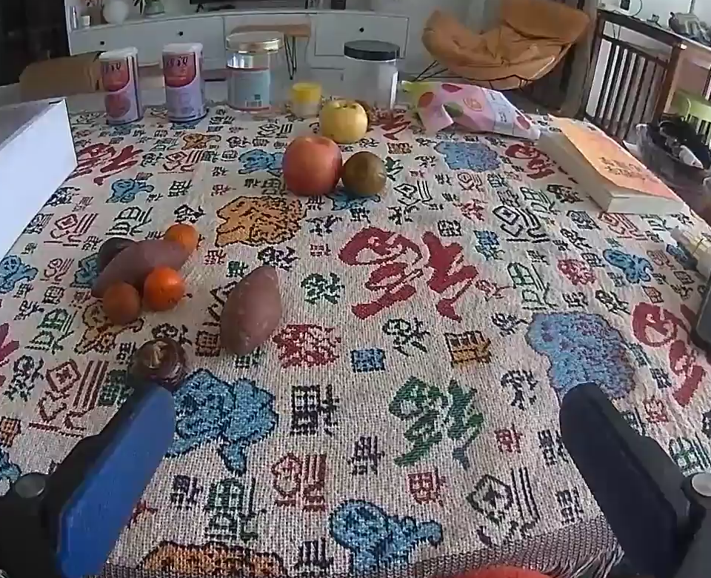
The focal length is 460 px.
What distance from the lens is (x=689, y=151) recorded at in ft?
2.390

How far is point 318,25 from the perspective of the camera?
101.05 inches

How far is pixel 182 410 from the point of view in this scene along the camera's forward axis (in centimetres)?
27.4

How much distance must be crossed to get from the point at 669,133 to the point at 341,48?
7.807 feet

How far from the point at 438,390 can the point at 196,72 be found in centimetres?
57.5

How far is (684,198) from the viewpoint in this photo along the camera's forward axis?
2.218 feet

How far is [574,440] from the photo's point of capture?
0.326 ft

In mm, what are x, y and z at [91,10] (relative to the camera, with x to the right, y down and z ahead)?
(-1902, -1925, 2389)

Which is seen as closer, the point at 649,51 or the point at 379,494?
the point at 379,494

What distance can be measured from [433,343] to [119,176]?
1.419ft

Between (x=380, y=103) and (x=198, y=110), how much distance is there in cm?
28.4

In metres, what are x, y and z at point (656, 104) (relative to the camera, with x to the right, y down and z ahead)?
(1.392, -0.823, 1.642)

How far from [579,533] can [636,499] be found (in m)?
0.197

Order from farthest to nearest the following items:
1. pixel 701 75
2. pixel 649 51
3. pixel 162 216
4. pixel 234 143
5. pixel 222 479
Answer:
pixel 701 75, pixel 649 51, pixel 234 143, pixel 162 216, pixel 222 479

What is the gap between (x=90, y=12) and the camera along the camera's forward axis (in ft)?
7.851

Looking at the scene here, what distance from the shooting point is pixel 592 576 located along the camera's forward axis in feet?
0.662

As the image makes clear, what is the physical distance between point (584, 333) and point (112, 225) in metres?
0.462

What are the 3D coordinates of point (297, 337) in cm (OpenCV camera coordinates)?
(-4.2, 3.6, 33.1)

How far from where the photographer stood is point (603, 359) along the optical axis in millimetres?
324

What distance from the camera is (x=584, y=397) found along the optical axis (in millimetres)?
98

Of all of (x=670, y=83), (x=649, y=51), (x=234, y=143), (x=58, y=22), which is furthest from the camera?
(x=58, y=22)

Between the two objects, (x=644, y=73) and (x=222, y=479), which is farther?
(x=644, y=73)

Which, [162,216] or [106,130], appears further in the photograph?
[106,130]
